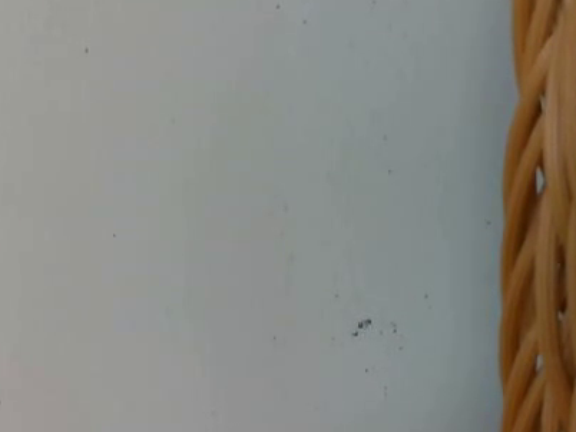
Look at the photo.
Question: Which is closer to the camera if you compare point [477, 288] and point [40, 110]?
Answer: Point [40, 110] is nearer.

